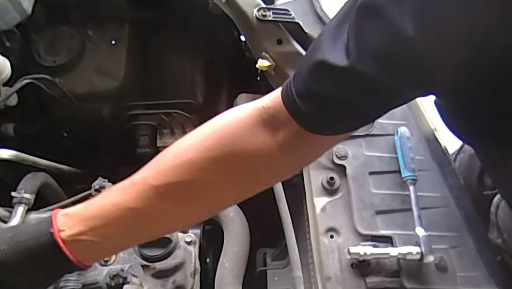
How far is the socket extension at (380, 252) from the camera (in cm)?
45.8
